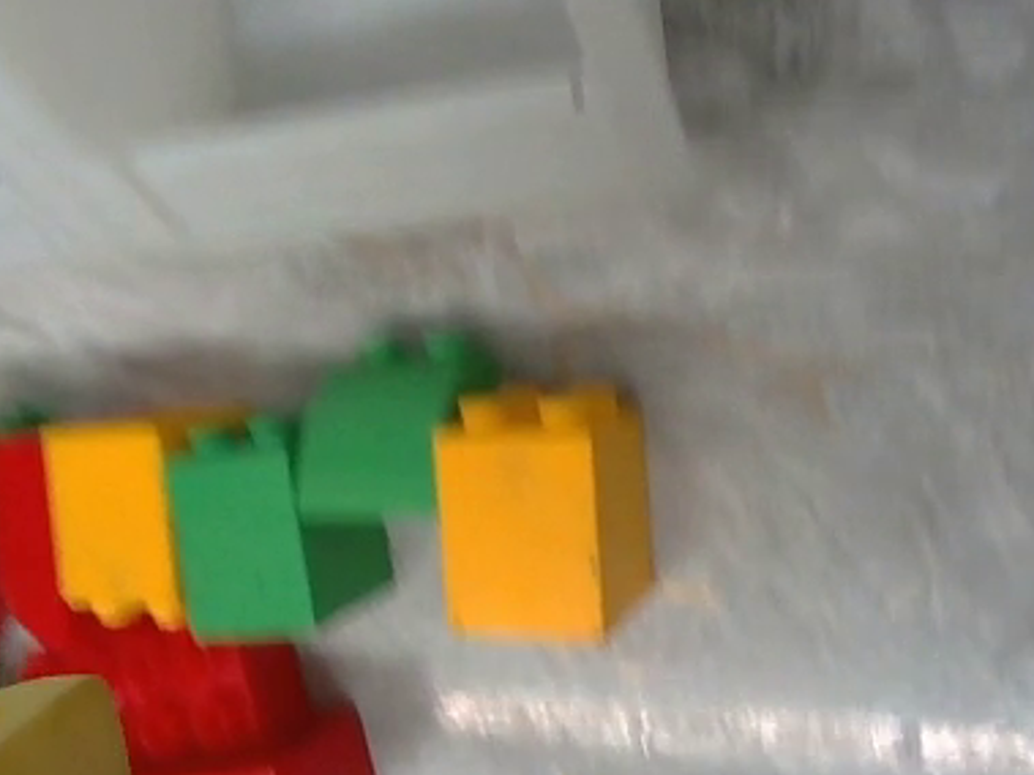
> Listing them left to right as the camera sees them, which should I name first, the orange-yellow brick at (547, 503) or the small green brick at (375, 413)?
Options: the orange-yellow brick | the small green brick
the small green brick
> Suppose the orange-yellow brick at (547, 503) and the small green brick at (375, 413) swapped spots. In the image, which side of the small green brick at (375, 413) would the orange-yellow brick at (547, 503) then be on: left or right?
Options: right | left
left
